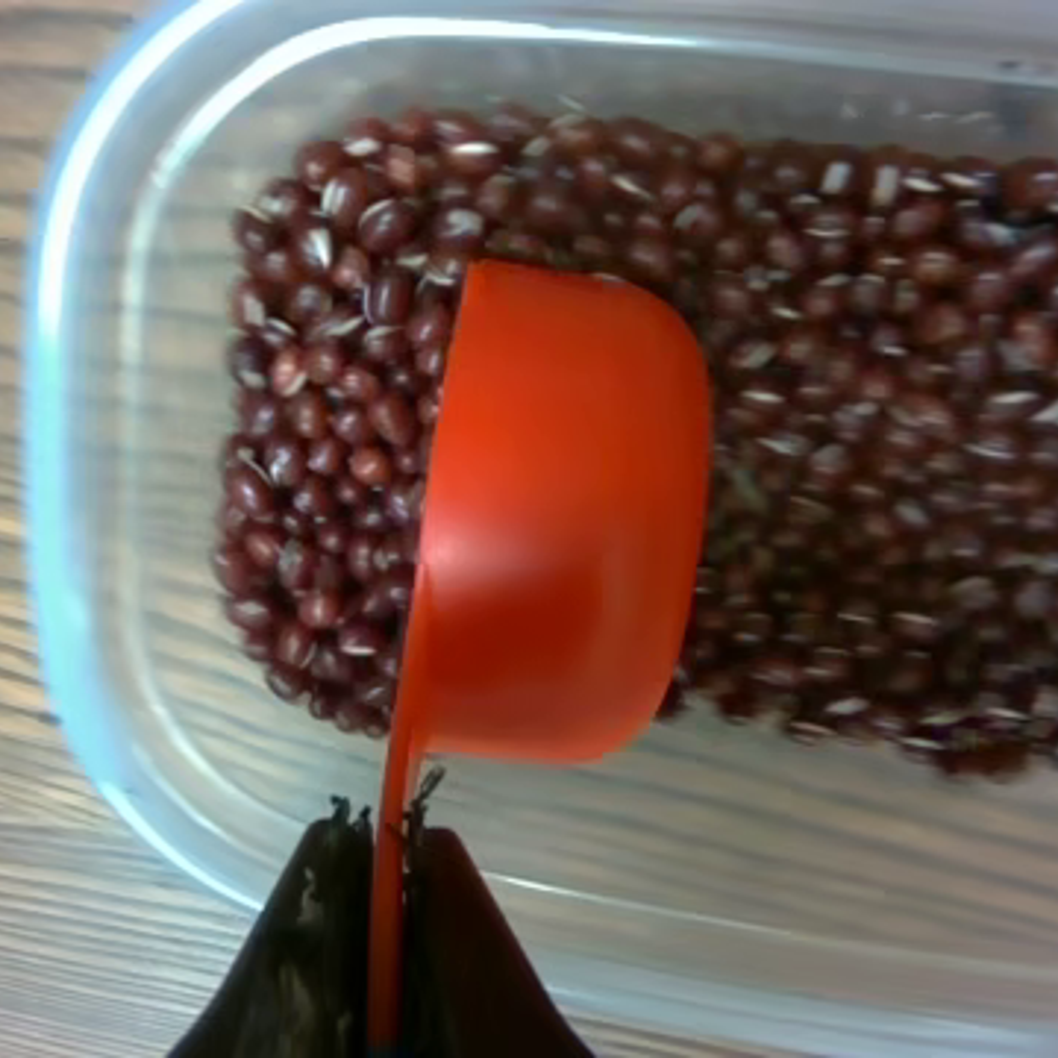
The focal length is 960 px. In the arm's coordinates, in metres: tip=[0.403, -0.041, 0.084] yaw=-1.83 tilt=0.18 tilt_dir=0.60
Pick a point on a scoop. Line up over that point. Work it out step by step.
Scoop: pixel (568, 465)
Spot straight below the gripper: (472, 564)
Gap right in the image ≈ 0.014 m
Gap up in the image ≈ 0.038 m
Image right, in the arm's axes = (cos(yaw), sin(yaw)) = (cos(-1.83), sin(-1.83)) = (-0.256, -0.967)
Image up, in the arm's axes = (-sin(yaw), cos(yaw)) = (0.967, -0.256)
Move = gap right · image right + gap up · image up = 0.014 · (-0.256, -0.967) + 0.038 · (0.967, -0.256) = (0.033, -0.023) m
Target = tip + move = (0.403, -0.041) + (0.033, -0.023) = (0.436, -0.064) m
Length of the move = √(0.033² + (-0.023)²) = 0.040 m
Lined up already (within 0.02 m)? 0.040 ≥ 0.02, so no
